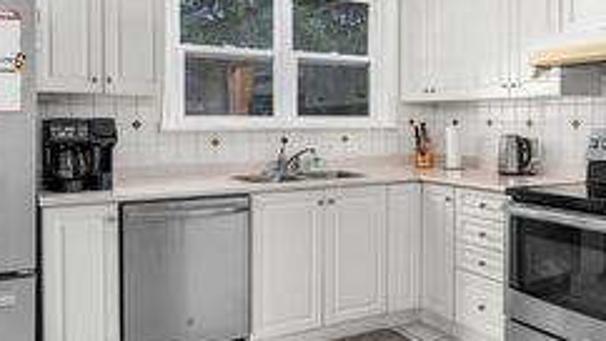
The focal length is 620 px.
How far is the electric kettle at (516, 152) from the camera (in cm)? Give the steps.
Opposite edges: (516, 133), (516, 176)
Actual size ≈ 24.9 cm
Size in pixels = 176 − 133 = 43 px
Depth = focal length × actual size ÷ size in pixels = 620 × 24.9 ÷ 43 = 359.0 cm
